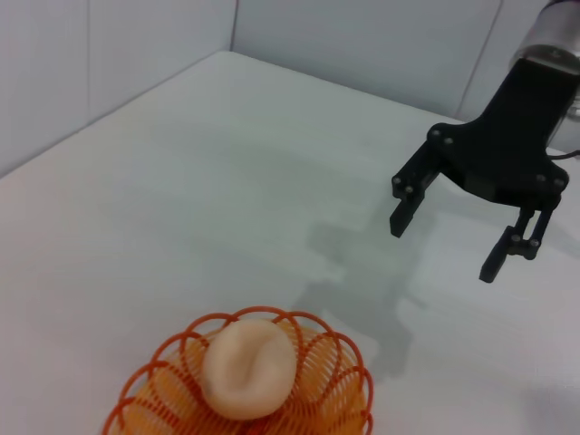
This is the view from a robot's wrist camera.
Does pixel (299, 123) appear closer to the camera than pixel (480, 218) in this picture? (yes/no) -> no
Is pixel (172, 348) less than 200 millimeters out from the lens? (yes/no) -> no
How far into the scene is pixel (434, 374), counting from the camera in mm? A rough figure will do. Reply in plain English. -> Around 420 millimeters.
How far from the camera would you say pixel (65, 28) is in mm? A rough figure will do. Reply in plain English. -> About 534 millimeters.
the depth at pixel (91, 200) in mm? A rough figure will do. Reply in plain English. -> Depth: 514 millimeters.
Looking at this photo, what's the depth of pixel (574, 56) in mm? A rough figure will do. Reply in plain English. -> Approximately 366 millimeters.
